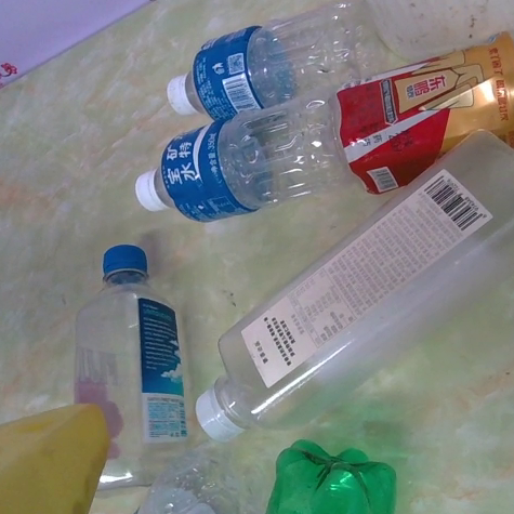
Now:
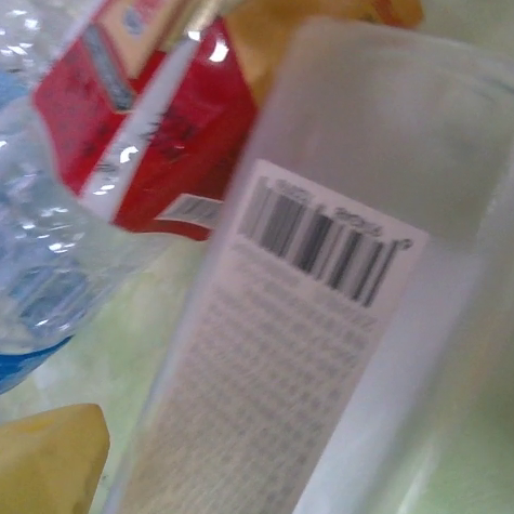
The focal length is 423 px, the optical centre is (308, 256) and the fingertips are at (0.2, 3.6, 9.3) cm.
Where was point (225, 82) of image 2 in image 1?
[436, 133]
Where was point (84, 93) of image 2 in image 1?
[371, 106]
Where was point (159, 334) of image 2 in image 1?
[307, 231]
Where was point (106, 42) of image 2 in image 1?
[393, 92]
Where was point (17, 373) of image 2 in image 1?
[226, 214]
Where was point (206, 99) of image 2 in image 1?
[425, 135]
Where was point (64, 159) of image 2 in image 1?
[347, 127]
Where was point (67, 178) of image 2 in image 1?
[344, 135]
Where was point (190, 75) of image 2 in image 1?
[424, 123]
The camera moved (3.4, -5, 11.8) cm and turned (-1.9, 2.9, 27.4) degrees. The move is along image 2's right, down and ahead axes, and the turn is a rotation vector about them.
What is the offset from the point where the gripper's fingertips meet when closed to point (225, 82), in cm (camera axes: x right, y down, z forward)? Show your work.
In image 1: (436, 133)
Lens distortion: small
Without the rotation = (436, 133) rotated by (1.9, -2.9, -27.4) degrees = (341, 79)
Shift in x = 341 - 225 = 116 px
Pixels from centre = 341 - 308 = 33 px
Depth = (focal length * move right - pixels from centre * move ahead) / shift = (423 * 3.4 - 33 * 11.8) / 116 = (1438.2 - 389.4) / 116 = 1048.8 / 116 = 9.0 cm
Right of the camera = (x - centre x) * depth / focal length = (225 - 308) * 9.0 / 423 = -1.8 cm
Down from the camera = (y - centre y) * depth / focal length = (82 - 256) * 9.0 / 423 = -3.7 cm
Offset = (right, down, depth) - fingertips = (-1.8, -3.7, 9.0) - (0.2, 3.6, 9.3) = (-2.0, -7.3, -0.3) cm
Is that point where the fingertips would close? no
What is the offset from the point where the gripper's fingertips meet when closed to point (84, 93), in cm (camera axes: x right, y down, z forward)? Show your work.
In image 1: (371, 106)
Lens distortion: small
Without the rotation = (371, 106) rotated by (1.9, -2.9, -27.4) degrees = (271, 83)
Shift in x = 271 - 84 = 187 px
Pixels from centre = 271 - 308 = -37 px
Depth = (focal length * move right - pixels from centre * move ahead) / shift = (423 * 3.4 - (-37) * 11.8) / 187 = (1438.2 - (-436.6)) / 187 = 1874.8 / 187 = 10.0 cm
Right of the camera = (x - centre x) * depth / focal length = (84 - 308) * 10.0 / 423 = -5.3 cm
Down from the camera = (y - centre y) * depth / focal length = (93 - 256) * 10.0 / 423 = -3.9 cm
Offset = (right, down, depth) - fingertips = (-5.3, -3.9, 10.0) - (0.2, 3.6, 9.3) = (-5.5, -7.5, 0.7) cm
Is that point where the fingertips would close? no
